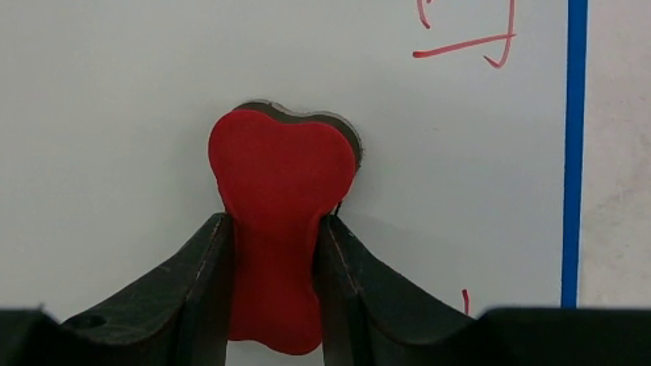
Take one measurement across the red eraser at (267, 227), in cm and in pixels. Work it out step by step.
True size ≈ 6.3 cm
Edge pixels: (243, 338), (293, 113)
Apparent size = √((293 - 243)² + (338 - 113)²) = 230 px
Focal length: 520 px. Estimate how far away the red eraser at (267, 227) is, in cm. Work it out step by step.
Distance = focal length · true size / apparent size = 520 · 6.3 / 230 = 14.2 cm
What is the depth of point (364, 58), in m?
0.146
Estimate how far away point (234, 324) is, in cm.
14.3
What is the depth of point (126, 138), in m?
0.144
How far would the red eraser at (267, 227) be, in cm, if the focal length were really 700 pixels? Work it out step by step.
Distance = focal length · true size / apparent size = 700 · 6.3 / 230 = 19.2 cm
